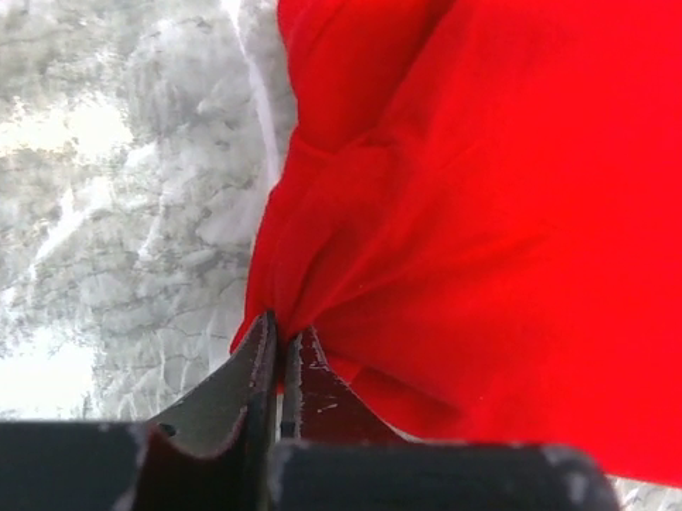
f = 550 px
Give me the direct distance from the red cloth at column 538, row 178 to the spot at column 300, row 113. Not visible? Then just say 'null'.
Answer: roughly 7.6 cm
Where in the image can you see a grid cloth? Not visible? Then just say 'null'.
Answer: null
